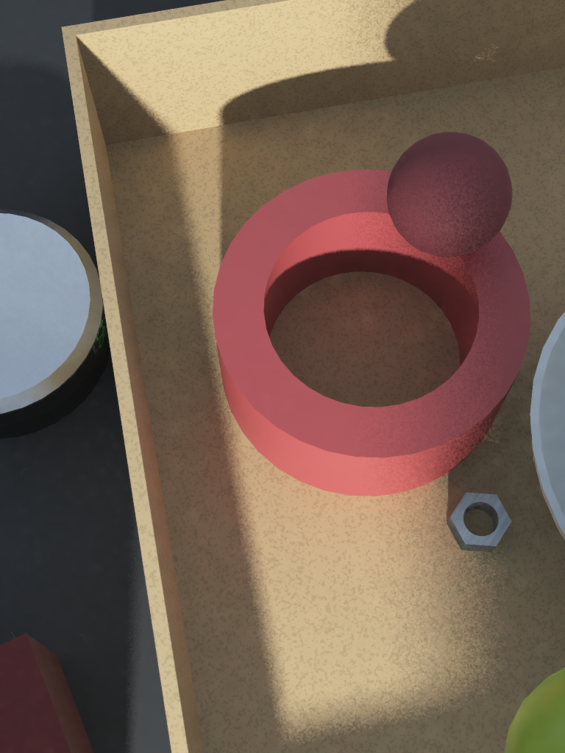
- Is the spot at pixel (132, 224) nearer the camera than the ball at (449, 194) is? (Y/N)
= N
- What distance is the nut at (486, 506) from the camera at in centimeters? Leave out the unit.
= 41.3
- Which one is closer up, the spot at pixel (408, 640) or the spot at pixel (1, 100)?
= spot at pixel (408, 640)
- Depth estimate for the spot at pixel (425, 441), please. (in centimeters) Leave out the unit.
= 38.0
